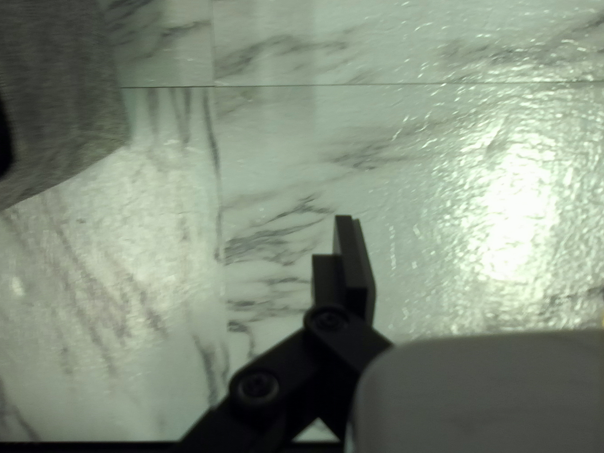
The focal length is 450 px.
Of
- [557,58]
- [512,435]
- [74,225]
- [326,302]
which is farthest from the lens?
[74,225]

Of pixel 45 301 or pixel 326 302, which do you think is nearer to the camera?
pixel 326 302

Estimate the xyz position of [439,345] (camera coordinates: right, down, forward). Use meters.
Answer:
(0.023, 0.020, 0.075)

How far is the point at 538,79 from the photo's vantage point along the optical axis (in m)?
0.321

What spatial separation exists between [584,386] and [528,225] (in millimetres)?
313

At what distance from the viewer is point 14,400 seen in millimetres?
400

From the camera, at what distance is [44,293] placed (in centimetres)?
37.1

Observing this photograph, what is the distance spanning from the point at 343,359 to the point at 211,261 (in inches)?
11.13

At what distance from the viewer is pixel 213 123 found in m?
0.332

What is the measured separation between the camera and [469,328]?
375 mm

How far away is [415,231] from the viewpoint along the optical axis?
0.353m

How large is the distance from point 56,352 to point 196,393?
0.126 metres

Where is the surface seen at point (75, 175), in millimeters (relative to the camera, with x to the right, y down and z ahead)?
(-172, -39, 343)

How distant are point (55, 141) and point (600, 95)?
0.364 m

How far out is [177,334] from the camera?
14.96 inches

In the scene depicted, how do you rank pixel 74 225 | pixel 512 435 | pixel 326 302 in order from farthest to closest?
1. pixel 74 225
2. pixel 326 302
3. pixel 512 435

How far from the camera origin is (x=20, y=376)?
1.288ft

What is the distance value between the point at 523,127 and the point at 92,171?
1.055 feet

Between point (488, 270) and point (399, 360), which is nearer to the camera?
point (399, 360)

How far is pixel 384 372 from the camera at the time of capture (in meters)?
0.072

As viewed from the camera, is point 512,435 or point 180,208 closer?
point 512,435

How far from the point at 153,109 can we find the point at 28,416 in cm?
30.5

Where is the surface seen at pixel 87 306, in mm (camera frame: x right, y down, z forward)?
(-180, 67, 374)
